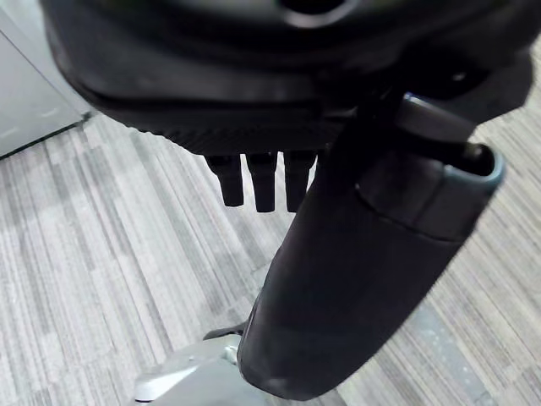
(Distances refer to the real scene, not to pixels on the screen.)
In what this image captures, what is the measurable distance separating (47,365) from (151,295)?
265mm

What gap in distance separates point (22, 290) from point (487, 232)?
1.194 metres

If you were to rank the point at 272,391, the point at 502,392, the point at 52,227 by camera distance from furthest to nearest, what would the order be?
the point at 52,227 → the point at 502,392 → the point at 272,391

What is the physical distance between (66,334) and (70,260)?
0.176m

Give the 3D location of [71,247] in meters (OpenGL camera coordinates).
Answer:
(-0.541, -0.091, -0.658)

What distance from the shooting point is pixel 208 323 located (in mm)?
593

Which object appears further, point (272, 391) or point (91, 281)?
point (91, 281)

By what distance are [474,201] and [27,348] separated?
0.878m

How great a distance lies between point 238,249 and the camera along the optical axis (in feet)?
2.112

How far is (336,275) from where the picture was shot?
0.062 m

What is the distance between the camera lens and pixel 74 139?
0.755 m

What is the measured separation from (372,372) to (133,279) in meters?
0.597

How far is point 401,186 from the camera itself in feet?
0.166

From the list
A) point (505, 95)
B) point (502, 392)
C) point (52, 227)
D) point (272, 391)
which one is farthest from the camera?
point (52, 227)

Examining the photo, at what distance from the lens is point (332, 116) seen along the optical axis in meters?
0.064

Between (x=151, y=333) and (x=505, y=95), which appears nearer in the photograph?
(x=505, y=95)

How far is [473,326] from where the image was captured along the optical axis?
603 mm

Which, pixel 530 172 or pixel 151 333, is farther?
pixel 530 172

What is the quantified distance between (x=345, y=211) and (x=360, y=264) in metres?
0.013

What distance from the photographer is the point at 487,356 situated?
58.5cm

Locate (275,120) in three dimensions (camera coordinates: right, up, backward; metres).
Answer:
(-0.002, 0.025, -0.069)

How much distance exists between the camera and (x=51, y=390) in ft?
1.807

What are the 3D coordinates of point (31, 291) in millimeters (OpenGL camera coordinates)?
(-616, -196, -624)
